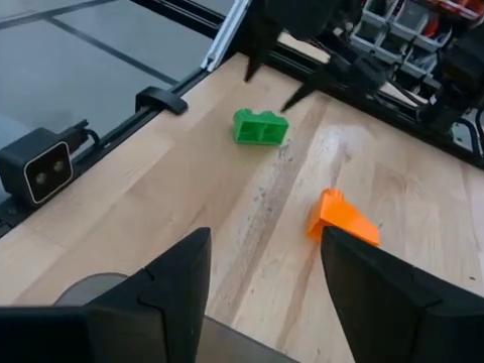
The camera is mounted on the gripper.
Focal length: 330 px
(1) If someone said the green brick at column 261, row 125 is to the right of the orange brick at column 343, row 216 in this photo, would they be wrong?
Solution: Yes
(2) If the frame stays fixed, which way must the picture move to put the orange brick at column 343, row 216 in the centre, right or left?
Solution: Left
